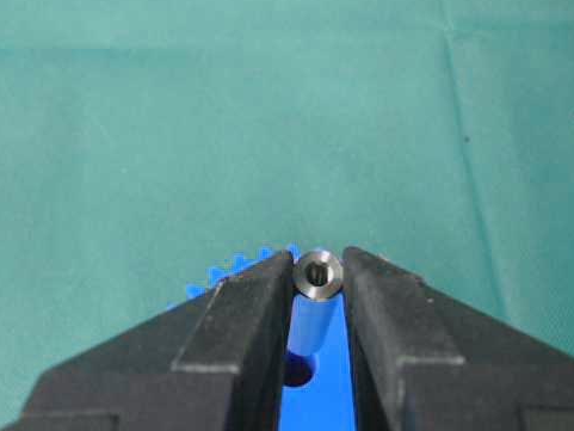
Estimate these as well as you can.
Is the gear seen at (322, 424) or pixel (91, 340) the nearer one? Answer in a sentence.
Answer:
The gear seen at (322, 424) and pixel (91, 340) differ in depth, and the closer of them is the gear seen at (322, 424).
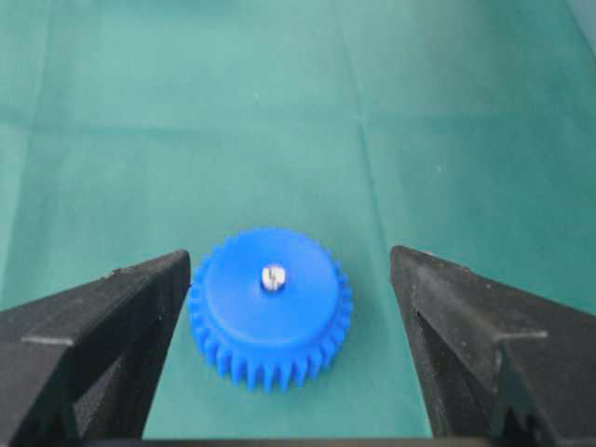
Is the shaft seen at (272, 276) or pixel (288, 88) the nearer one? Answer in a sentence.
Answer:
The shaft seen at (272, 276) and pixel (288, 88) differ in depth, and the closer of them is the shaft seen at (272, 276).
